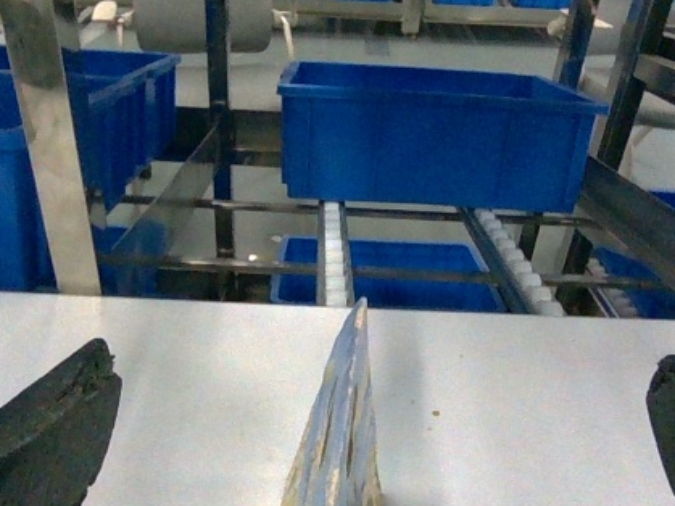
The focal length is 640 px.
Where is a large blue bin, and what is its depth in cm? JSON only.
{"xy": [343, 153], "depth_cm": 94.1}
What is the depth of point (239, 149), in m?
1.257
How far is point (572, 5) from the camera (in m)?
1.135
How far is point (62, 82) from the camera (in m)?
0.449
